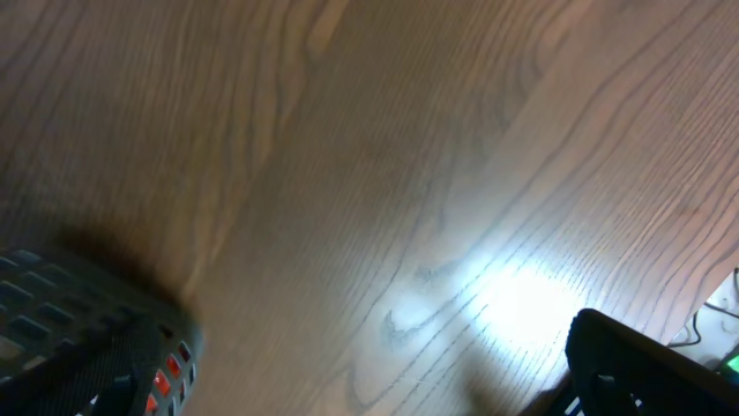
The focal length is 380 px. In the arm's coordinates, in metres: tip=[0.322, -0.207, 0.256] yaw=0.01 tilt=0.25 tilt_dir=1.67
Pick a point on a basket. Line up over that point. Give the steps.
Basket: at (50, 334)
Where the gripper would land: (373, 191)
Offset right in the picture ≈ -0.258 m
Offset up in the picture ≈ -0.104 m
Picture right, in the arm's axes = (cos(yaw), sin(yaw)) = (cos(0.01), sin(0.01)) = (1.000, 0.010)
Picture up, in the arm's axes = (-sin(yaw), cos(yaw)) = (-0.010, 1.000)
Move = offset right × picture right + offset up × picture up = -0.258 × (1.000, 0.010) + (-0.104) × (-0.010, 1.000) = (-0.257, -0.107) m
New position = tip + move = (0.322, -0.207) + (-0.257, -0.107) = (0.065, -0.314) m
Distance to move = √((-0.257)² + (-0.107)²) = 0.278 m
Lined up before moving (within 0.02 m)? 0.278 ≥ 0.02, so no
